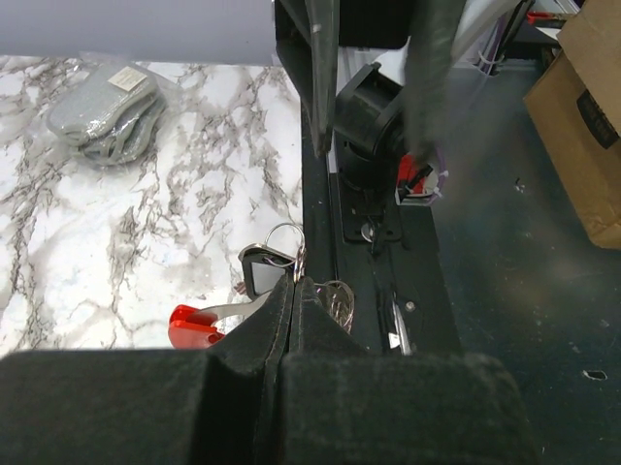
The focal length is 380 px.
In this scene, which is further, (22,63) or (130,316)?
(22,63)

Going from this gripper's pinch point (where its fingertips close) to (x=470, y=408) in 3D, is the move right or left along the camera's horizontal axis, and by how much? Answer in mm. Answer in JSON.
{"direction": "right", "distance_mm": 19}

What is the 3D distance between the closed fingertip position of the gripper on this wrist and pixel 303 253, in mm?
286

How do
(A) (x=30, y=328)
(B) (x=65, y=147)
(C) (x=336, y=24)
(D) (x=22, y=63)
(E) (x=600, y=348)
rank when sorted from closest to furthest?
(C) (x=336, y=24) < (A) (x=30, y=328) < (E) (x=600, y=348) < (B) (x=65, y=147) < (D) (x=22, y=63)

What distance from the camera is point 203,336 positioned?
18.0cm

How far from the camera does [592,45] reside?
0.451m

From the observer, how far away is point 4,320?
373 mm

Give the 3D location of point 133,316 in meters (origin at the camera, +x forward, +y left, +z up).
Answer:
(0.385, 0.183, -0.081)

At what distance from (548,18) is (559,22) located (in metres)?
0.021

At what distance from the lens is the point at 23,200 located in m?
0.451

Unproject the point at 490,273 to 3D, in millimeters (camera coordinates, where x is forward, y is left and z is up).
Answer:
(441, -207, -43)

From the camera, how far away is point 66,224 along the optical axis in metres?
0.437

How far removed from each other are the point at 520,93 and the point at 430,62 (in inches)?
24.62

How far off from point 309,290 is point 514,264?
403 mm

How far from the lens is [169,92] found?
22.63 inches

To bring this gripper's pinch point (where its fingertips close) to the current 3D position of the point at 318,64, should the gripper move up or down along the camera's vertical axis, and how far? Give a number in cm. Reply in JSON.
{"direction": "up", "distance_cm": 7.4}

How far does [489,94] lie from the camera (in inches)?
24.60

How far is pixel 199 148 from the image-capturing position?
51.7 cm

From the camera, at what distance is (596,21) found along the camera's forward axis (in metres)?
0.448

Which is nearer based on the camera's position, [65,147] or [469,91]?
[65,147]

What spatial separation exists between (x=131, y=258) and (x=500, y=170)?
492 mm

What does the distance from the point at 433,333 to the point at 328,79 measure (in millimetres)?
337

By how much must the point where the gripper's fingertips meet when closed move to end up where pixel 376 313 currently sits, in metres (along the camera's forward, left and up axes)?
(0.258, -0.075, -0.063)

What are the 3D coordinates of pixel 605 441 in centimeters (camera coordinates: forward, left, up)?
(35.2, -27.4, -19.1)

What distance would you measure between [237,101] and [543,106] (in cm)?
45.4

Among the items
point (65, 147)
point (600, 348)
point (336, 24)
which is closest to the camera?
point (336, 24)
